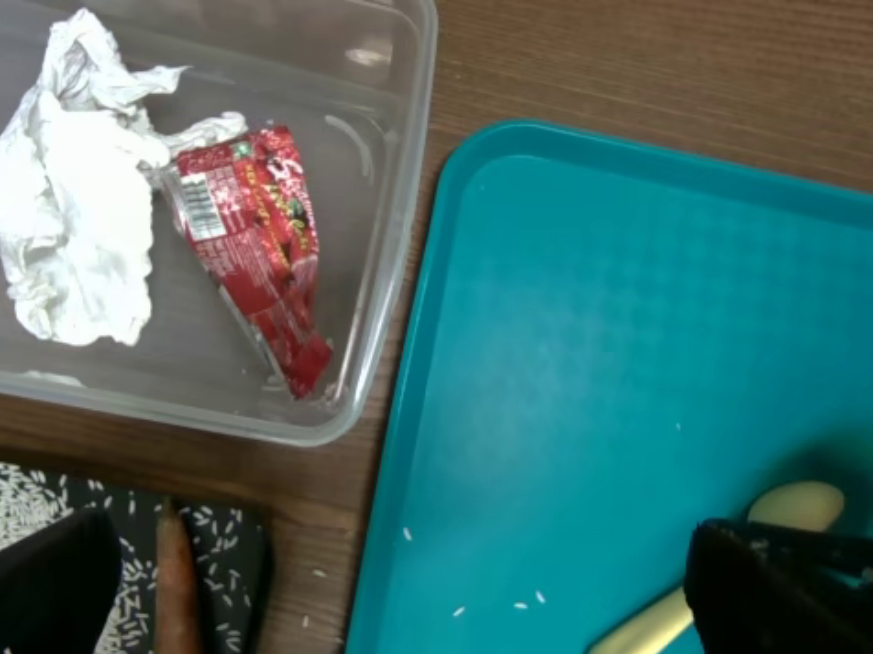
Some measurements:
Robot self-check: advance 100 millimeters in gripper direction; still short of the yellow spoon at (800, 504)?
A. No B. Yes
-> B
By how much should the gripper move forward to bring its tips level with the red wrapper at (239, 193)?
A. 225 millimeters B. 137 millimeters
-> A
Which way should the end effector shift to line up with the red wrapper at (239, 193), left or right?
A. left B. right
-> A
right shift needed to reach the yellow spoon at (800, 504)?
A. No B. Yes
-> B
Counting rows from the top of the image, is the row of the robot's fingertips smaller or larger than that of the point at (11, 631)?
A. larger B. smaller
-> B
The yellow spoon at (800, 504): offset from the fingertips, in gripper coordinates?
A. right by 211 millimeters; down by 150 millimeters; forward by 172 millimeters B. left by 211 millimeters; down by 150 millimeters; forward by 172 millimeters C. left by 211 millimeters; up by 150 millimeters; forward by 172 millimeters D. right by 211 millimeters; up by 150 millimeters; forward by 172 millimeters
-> A
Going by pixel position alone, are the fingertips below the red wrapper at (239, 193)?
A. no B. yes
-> B
